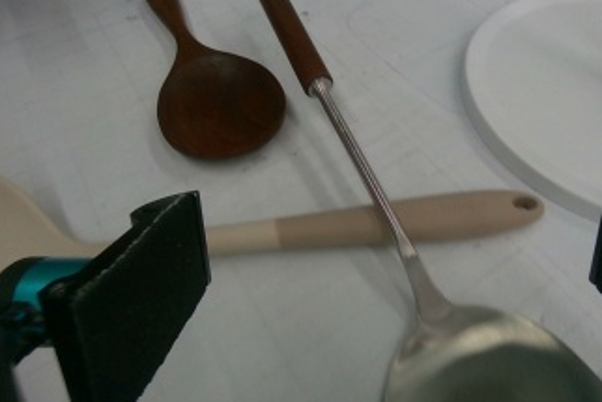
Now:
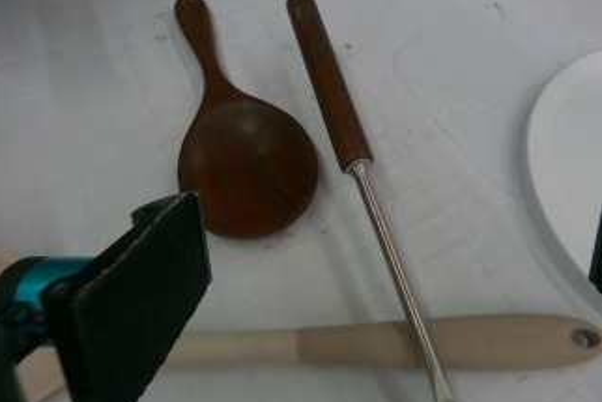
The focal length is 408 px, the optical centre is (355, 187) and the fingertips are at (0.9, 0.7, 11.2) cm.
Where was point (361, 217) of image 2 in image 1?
[326, 140]
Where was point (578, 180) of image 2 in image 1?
[510, 93]
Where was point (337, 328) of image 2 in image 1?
[312, 215]
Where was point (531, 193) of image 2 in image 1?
[473, 108]
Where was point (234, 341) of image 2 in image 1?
[219, 235]
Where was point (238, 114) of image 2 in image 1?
[210, 66]
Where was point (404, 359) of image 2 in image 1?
[374, 236]
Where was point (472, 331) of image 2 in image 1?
[430, 206]
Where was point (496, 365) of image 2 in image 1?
[452, 229]
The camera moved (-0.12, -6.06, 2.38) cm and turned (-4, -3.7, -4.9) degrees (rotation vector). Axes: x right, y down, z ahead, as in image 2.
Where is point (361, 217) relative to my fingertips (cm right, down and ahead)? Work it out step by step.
Same point in image 1: (326, 140)
Lens distortion: small
Corrected for the turn = (326, 140) rotated by (4, 3.7, 4.9) degrees = (358, 110)
Shift in y = 110 - 217 = -107 px
Pixels from centre = 110 - 187 = -77 px
Depth = (focal length × move down - pixels from centre × move ahead) / shift = (408 × (-6.06) - (-77) × 2.38) / (-107) = (-2472.48 - (-183.26)) / (-107) = -2289.22 / (-107) = 21.4 cm
Right of the camera = (x - centre x) × depth / focal length = (361 - 355) × 21.4 / 408 = 0.3 cm
Down from the camera = (y - centre y) × depth / focal length = (217 - 187) × 21.4 / 408 = 1.6 cm
Offset = (right, down, depth) - fingertips = (0.3, 1.6, 21.4) - (0.9, 0.7, 11.2) = (-0.6, 0.9, 10.2) cm
If I closed now, would that point be between the fingertips? no
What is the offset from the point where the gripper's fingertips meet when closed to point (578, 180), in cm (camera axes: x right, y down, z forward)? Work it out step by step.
Same point in image 1: (510, 93)
Lens distortion: small
Corrected for the turn = (510, 93) rotated by (4, 3.7, 4.9) degrees = (553, 75)
Shift in y = 75 - 180 = -105 px
Pixels from centre = 75 - 187 = -112 px
Depth = (focal length × move down - pixels from centre × move ahead) / shift = (408 × (-6.06) - (-112) × 2.38) / (-105) = (-2472.48 - (-266.56)) / (-105) = -2205.92 / (-105) = 21.0 cm
Right of the camera = (x - centre x) × depth / focal length = (578 - 355) × 21.0 / 408 = 11.5 cm
Down from the camera = (y - centre y) × depth / focal length = (180 - 187) × 21.0 / 408 = -0.4 cm
Offset = (right, down, depth) - fingertips = (11.5, -0.4, 21.0) - (0.9, 0.7, 11.2) = (10.6, -1.1, 9.8) cm
If I closed now, would that point be between the fingertips? no
